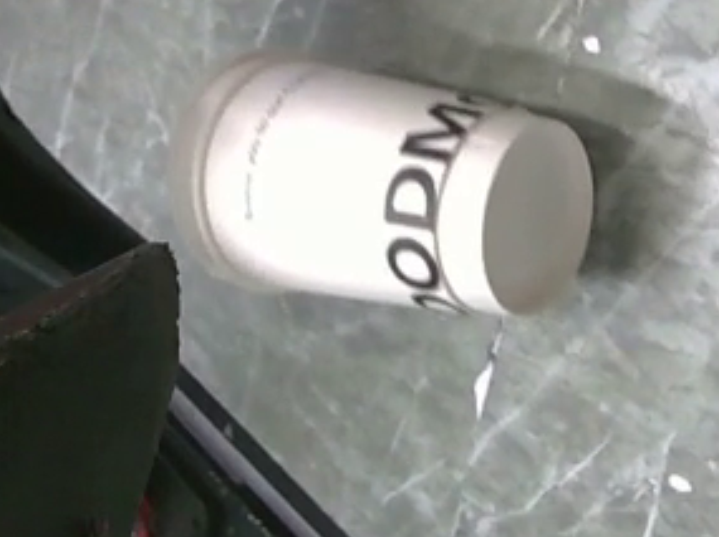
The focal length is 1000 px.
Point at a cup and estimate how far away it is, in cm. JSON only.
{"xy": [321, 180], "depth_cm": 29.6}
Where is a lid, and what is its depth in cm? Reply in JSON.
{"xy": [518, 187], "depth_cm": 28.3}
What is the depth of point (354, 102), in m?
0.302
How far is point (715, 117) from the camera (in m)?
0.291
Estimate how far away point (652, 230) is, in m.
0.311
